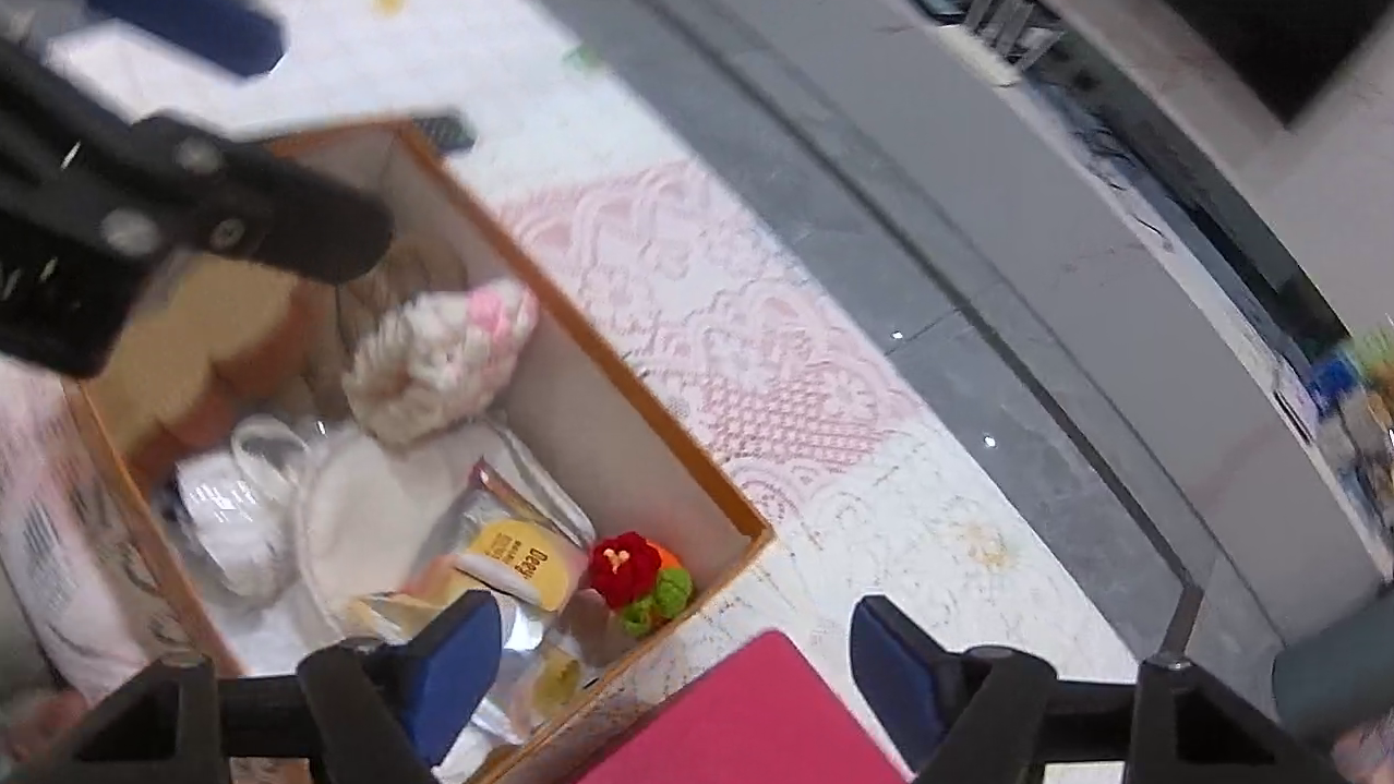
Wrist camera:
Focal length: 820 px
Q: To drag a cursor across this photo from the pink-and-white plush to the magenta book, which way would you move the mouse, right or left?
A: Right
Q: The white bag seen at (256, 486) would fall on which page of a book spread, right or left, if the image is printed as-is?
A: Left
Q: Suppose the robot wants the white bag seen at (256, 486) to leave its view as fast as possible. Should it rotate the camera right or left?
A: Right
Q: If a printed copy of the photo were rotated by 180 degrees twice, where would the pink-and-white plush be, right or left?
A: Left
